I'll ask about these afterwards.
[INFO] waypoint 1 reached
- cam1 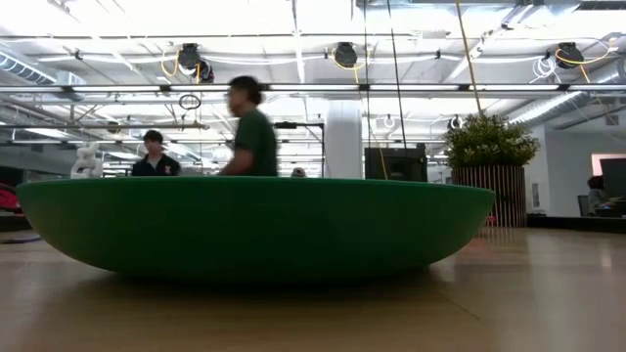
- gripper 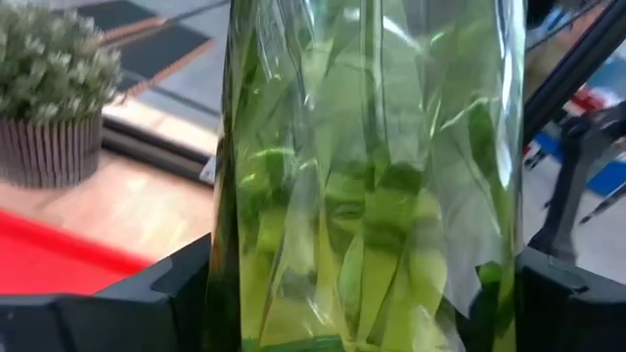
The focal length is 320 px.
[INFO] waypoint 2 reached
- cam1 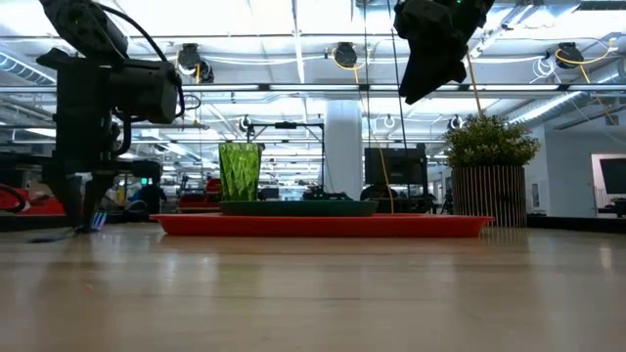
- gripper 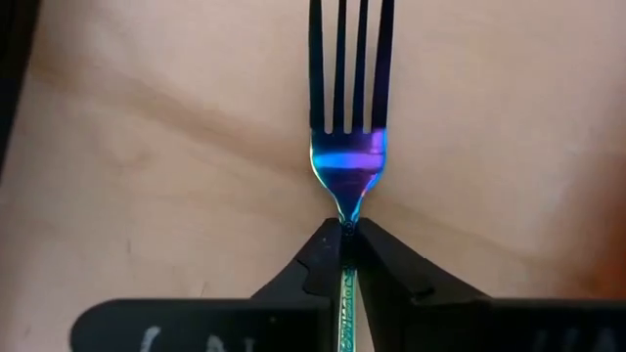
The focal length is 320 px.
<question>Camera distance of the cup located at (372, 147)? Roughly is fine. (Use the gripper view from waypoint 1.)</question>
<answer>7 cm</answer>
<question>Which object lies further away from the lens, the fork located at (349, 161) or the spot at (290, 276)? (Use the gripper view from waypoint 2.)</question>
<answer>the fork located at (349, 161)</answer>
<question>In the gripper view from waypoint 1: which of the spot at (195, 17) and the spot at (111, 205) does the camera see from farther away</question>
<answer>the spot at (195, 17)</answer>
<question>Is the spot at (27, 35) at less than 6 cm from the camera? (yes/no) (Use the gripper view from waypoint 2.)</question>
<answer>no</answer>
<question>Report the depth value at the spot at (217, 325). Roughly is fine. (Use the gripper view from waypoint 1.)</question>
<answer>7 cm</answer>
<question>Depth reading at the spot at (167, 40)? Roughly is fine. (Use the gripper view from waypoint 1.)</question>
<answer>293 cm</answer>
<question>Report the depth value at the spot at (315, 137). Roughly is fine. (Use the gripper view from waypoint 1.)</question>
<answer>7 cm</answer>
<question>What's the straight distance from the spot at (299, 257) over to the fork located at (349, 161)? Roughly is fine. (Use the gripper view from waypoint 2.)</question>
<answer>4 cm</answer>
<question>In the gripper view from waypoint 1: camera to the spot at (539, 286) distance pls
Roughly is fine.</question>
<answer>6 cm</answer>
